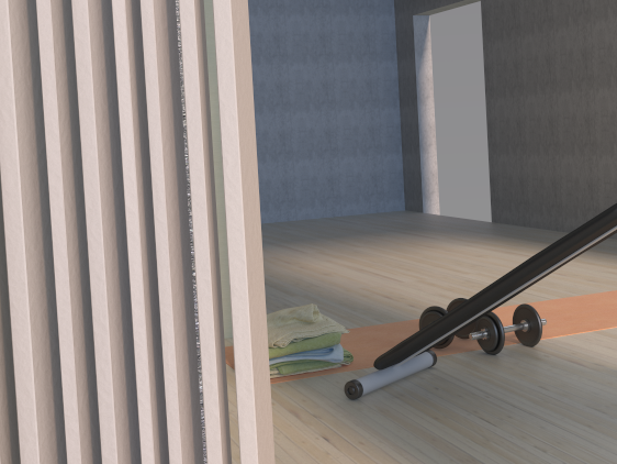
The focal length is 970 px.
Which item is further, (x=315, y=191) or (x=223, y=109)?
(x=315, y=191)

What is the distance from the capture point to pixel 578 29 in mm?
7219

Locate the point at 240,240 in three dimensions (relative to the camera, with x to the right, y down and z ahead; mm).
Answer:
(-58, 7, 855)

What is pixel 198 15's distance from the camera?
842mm

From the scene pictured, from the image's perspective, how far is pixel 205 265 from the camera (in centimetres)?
85

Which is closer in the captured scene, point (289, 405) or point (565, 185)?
point (289, 405)

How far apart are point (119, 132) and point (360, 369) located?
3005 mm

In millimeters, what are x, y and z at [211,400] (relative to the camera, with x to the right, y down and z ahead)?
(-82, 144, 859)

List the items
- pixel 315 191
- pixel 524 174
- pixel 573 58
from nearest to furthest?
pixel 573 58 → pixel 524 174 → pixel 315 191

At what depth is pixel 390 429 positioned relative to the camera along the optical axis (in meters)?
3.02

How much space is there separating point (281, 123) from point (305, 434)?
7206 mm

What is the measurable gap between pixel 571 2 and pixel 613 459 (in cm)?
536

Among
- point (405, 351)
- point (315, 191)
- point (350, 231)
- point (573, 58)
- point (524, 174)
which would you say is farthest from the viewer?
point (315, 191)

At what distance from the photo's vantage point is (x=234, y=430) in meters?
3.14

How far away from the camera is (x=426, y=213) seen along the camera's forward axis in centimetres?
999

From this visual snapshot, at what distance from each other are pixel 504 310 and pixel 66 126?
4.08m

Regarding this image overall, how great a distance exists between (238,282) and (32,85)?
237 millimetres

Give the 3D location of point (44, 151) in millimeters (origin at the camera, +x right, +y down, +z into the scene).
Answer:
(-219, -68, 834)

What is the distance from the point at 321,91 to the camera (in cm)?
1014

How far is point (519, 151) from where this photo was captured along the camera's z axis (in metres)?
8.20

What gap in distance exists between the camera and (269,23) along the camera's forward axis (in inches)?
390

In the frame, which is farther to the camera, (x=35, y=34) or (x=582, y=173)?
(x=582, y=173)

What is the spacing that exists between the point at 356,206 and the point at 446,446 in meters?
7.60
